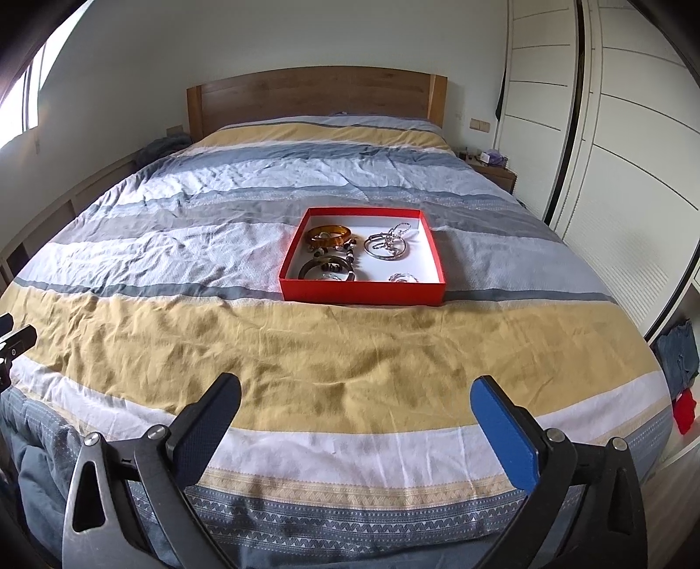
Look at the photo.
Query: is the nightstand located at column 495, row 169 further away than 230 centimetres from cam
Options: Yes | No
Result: No
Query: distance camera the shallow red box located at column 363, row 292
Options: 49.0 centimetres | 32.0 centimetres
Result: 32.0 centimetres
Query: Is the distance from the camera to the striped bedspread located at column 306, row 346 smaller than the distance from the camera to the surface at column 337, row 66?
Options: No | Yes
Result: Yes
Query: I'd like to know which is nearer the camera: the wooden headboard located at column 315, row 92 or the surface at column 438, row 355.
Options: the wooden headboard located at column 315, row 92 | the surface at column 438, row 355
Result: the surface at column 438, row 355
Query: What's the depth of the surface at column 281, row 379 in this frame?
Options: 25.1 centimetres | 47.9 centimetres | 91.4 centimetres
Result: 25.1 centimetres
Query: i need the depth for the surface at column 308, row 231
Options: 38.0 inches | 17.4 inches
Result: 17.4 inches
